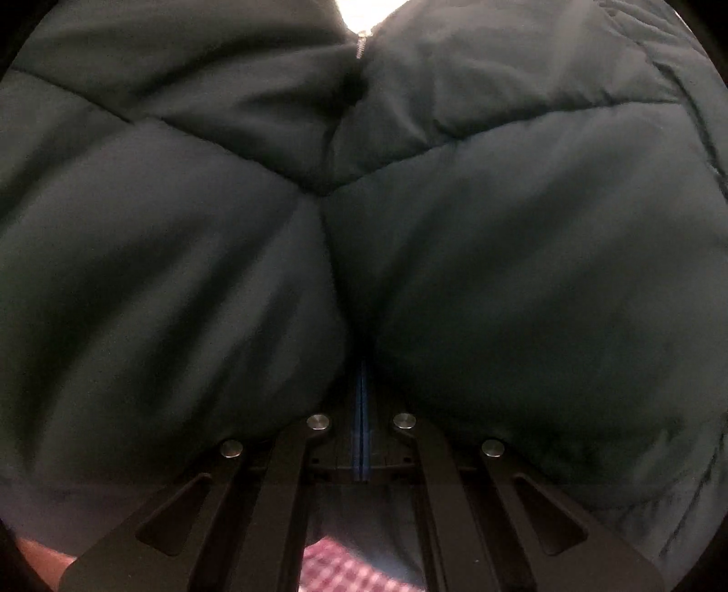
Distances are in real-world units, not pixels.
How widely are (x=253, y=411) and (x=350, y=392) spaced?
0.123 feet

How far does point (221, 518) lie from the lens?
0.138ft

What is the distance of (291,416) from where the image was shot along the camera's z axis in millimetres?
85

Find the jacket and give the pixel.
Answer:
(500, 273)

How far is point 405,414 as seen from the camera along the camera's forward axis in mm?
81

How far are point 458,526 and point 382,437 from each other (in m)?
0.038

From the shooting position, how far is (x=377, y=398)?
0.095 meters

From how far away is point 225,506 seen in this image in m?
0.046

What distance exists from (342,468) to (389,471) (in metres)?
0.012

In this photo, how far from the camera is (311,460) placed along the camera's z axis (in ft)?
0.223

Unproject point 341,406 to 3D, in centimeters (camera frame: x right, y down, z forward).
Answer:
(-0.7, 3.7, 9.2)

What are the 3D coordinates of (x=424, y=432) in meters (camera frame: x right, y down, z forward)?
(0.018, 0.038, 0.072)

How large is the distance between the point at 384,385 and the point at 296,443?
43mm

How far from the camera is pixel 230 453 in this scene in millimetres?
63

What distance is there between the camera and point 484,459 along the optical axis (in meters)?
0.061
